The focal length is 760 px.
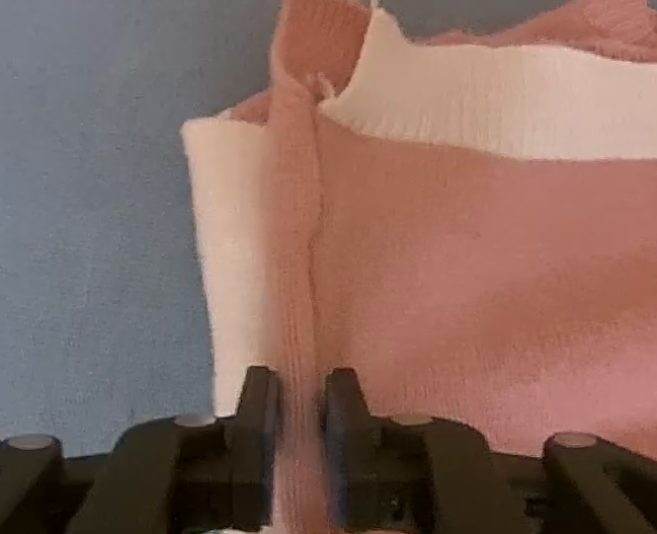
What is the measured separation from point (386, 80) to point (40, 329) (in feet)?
0.383

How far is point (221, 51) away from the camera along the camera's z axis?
0.786ft

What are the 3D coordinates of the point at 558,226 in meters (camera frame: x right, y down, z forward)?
(0.060, -0.010, 0.193)

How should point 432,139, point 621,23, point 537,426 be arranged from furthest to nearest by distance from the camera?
point 621,23 > point 432,139 > point 537,426

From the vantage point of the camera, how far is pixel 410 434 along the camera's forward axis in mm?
104

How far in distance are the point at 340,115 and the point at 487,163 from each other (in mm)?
42

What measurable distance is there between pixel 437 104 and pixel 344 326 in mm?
74

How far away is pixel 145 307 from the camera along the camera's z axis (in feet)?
0.658

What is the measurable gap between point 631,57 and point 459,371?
0.133 meters

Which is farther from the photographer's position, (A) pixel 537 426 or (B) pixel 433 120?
(B) pixel 433 120

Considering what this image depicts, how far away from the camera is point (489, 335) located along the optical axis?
0.175 metres

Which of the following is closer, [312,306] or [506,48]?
[312,306]

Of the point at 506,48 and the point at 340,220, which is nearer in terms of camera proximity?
the point at 340,220

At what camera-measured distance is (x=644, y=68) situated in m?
0.229

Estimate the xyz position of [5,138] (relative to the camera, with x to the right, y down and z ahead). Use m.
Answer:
(-0.099, -0.038, 0.216)

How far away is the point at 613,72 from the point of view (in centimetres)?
22.5

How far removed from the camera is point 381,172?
0.194m

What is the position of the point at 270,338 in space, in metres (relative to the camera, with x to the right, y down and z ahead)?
(-0.013, 0.016, 0.166)

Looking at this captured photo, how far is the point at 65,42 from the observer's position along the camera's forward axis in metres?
0.234

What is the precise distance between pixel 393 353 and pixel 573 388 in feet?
0.146

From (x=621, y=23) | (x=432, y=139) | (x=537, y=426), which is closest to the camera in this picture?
(x=537, y=426)

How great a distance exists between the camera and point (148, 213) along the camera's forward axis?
212 mm

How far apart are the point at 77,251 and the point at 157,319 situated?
31mm
